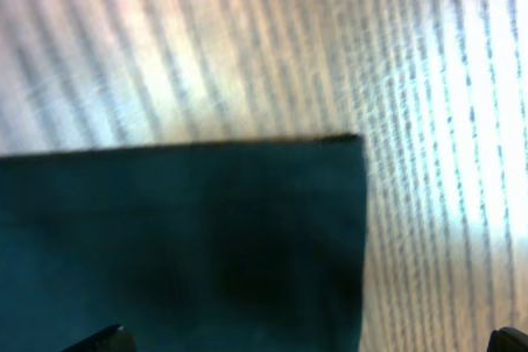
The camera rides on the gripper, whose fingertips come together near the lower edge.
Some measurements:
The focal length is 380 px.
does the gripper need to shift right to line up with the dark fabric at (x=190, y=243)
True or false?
false

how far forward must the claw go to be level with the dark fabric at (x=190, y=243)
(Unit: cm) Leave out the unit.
3.9

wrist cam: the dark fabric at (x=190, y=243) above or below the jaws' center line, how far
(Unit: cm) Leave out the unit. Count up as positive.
+0.8

